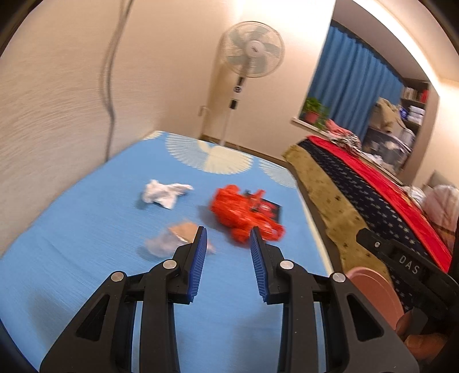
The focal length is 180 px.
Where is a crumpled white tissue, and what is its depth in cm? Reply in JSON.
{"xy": [165, 194], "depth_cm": 28.0}
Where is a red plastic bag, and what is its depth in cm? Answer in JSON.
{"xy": [244, 215], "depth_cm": 26.1}
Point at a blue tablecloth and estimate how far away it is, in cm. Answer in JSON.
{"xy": [86, 229], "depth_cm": 17.6}
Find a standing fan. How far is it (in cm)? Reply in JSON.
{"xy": [250, 49], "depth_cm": 88.6}
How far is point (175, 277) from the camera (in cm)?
7.0
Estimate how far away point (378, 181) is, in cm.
48.4
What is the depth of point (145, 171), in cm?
34.0
